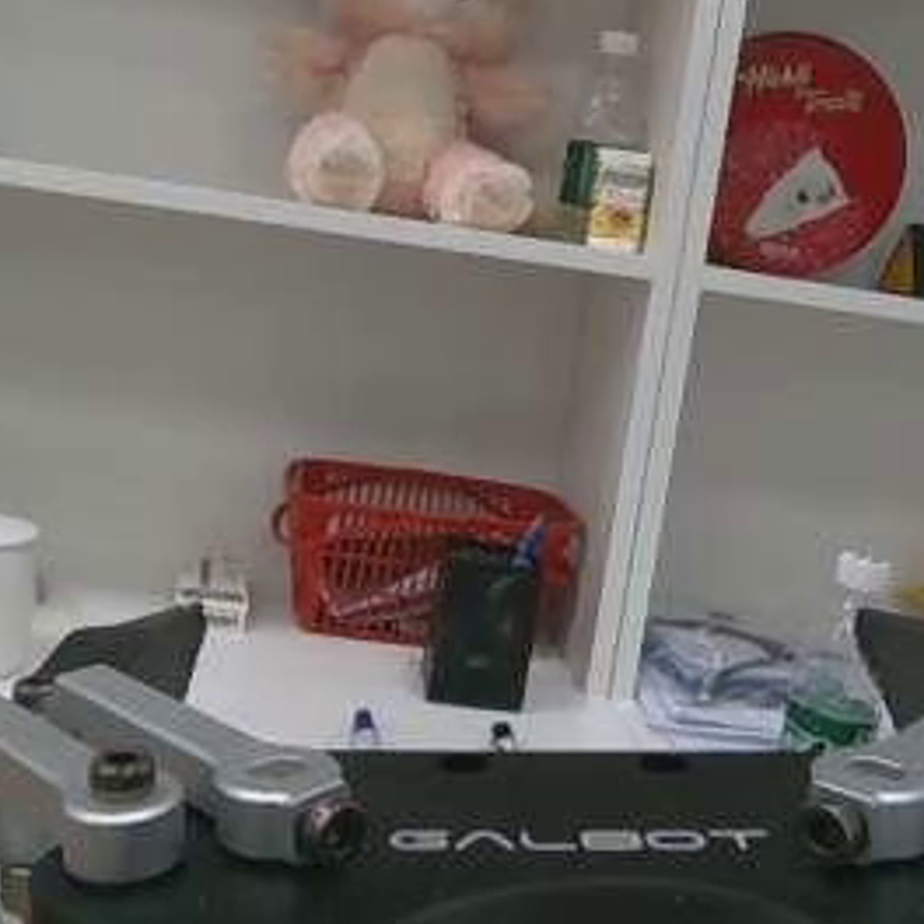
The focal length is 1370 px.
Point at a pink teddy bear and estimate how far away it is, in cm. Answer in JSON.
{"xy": [404, 71], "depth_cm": 113.2}
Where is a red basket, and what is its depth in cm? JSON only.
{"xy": [365, 533], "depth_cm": 109.2}
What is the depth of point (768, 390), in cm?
131.3
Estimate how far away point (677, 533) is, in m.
1.31
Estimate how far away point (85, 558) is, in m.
1.23
